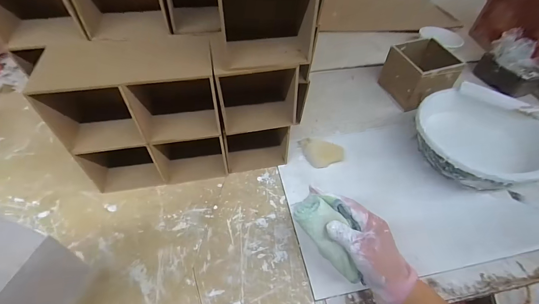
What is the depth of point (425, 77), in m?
0.609
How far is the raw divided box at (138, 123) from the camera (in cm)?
47.0
